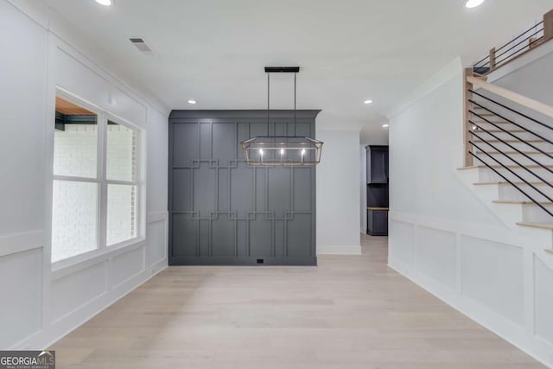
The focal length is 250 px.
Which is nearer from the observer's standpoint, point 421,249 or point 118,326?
point 118,326

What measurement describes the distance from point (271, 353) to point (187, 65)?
124 inches

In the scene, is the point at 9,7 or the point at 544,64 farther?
the point at 544,64

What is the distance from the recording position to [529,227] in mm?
2127

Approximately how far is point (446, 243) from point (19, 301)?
14.0ft

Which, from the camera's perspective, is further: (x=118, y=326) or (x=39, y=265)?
(x=118, y=326)

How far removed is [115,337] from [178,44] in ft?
9.53

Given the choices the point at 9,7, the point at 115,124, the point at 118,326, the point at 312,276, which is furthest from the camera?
the point at 312,276

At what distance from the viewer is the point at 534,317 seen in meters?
2.09

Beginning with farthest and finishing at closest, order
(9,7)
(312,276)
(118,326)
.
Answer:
(312,276), (118,326), (9,7)

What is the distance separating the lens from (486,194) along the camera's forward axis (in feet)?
8.35

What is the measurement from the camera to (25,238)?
196 cm

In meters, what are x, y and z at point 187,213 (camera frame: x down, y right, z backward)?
(0.53, -1.67, -4.75)

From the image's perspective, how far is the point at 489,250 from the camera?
2.55 meters

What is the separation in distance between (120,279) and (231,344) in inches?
74.7

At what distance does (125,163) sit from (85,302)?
179cm

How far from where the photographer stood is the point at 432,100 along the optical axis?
344 centimetres

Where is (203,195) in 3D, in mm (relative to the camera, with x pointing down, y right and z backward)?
(211, -1372, -4762)

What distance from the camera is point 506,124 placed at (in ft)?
10.4

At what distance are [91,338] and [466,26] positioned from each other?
4449 mm

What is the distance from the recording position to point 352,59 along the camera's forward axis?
9.38ft

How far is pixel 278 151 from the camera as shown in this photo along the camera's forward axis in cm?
478

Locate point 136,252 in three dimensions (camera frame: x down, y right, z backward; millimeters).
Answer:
(984, -2024, -3652)
